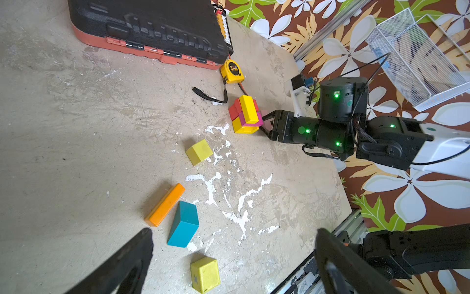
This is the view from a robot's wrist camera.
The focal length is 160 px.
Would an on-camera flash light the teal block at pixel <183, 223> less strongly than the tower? No
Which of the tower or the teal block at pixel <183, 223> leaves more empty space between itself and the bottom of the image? The tower
